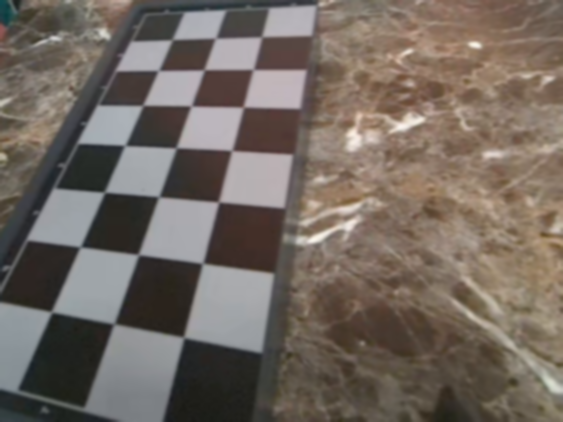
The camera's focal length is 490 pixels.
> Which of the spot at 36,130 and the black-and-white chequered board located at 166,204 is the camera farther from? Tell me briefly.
The spot at 36,130, I'd say.
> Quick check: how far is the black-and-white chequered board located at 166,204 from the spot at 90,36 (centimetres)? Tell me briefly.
About 21.9cm.
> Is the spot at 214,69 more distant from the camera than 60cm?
Nope.
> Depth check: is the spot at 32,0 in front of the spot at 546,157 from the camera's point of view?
Nope.
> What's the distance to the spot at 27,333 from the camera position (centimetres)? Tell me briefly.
Depth: 17.8cm.
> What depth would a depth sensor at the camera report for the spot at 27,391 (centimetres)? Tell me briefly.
Looks like 16.6cm.
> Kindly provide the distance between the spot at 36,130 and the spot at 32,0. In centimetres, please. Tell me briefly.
I get 17.8cm.
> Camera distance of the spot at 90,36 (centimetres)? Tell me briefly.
Roughly 35.5cm.
